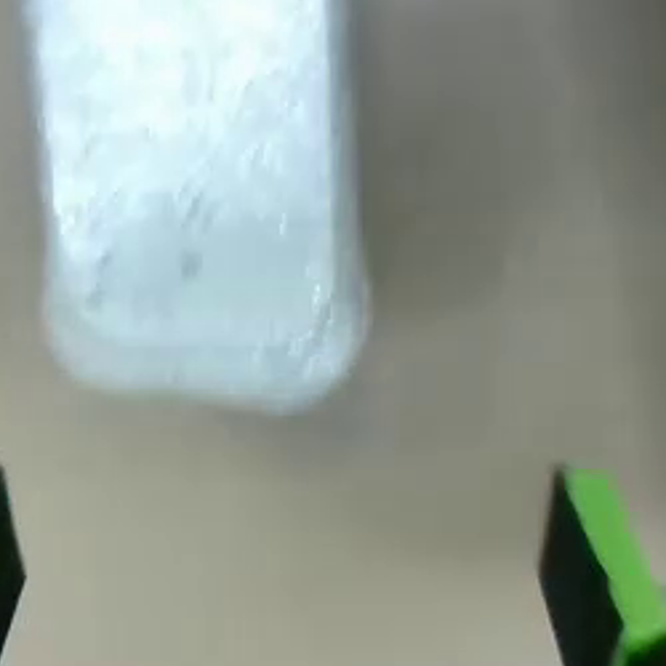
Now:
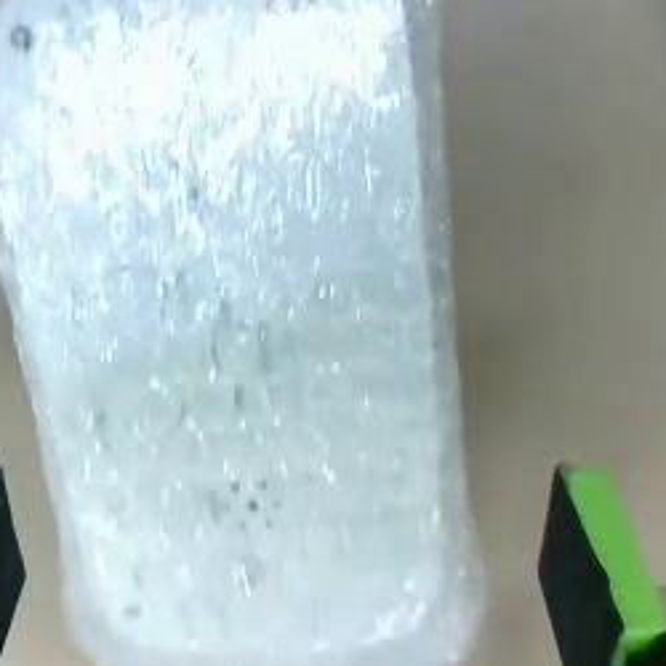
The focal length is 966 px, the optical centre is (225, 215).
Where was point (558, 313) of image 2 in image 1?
[448, 121]
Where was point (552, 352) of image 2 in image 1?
[443, 154]
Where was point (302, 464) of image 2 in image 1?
[233, 175]
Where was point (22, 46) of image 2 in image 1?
out of view
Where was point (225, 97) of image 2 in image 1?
out of view
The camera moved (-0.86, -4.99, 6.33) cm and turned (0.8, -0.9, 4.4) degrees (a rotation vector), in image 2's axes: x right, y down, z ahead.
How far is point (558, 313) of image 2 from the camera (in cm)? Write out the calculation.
In image 1: (448, 121)
Lens distortion: too large to triangulate
Depth ≈ 20.7 cm
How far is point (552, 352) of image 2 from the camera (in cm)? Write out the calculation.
In image 1: (443, 154)
Lens distortion: too large to triangulate
Depth ≈ 21.0 cm
